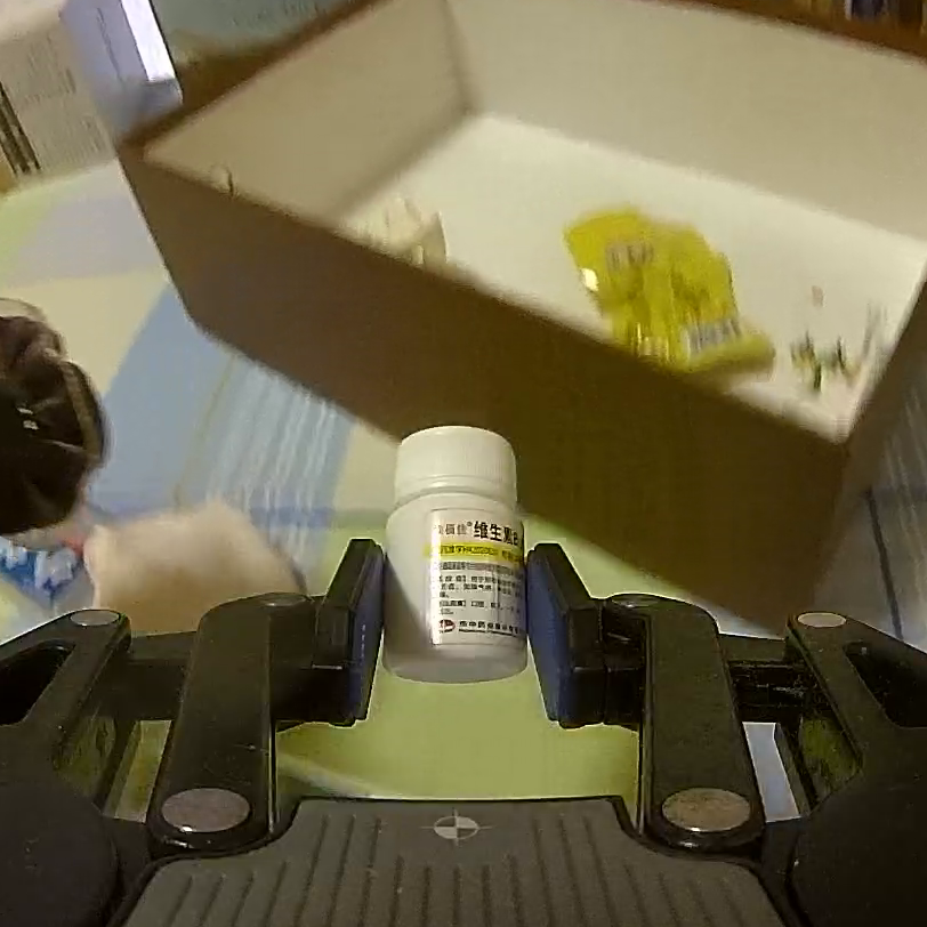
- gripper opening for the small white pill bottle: 0.022 meters
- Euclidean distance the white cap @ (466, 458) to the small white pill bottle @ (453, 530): 0.014 meters
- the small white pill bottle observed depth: 0.138 meters
